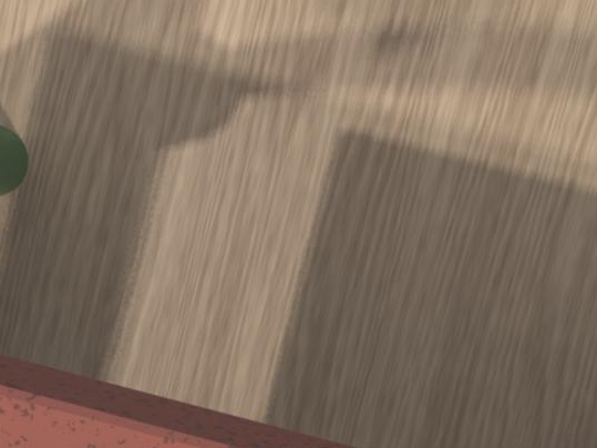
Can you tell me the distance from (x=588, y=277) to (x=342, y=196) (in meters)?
0.31

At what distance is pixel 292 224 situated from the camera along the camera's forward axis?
0.98m

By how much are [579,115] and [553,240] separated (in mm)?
152

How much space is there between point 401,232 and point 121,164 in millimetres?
355

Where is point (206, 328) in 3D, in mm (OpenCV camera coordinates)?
(-115, 131, 989)

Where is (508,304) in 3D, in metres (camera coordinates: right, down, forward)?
(0.257, 0.098, 0.987)

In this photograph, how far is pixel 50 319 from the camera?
988 mm

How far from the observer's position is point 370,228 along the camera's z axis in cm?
98.1

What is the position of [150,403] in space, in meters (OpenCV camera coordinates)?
(-0.043, 0.052, 0.230)

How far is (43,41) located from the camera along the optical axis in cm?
96.6

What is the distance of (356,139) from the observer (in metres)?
0.97

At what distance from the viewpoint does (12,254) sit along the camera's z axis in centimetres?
98.3

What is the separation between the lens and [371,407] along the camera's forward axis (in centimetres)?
99.5

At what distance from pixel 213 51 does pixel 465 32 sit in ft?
1.00

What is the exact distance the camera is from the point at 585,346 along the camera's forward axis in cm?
99.0

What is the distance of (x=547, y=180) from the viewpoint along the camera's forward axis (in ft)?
3.21
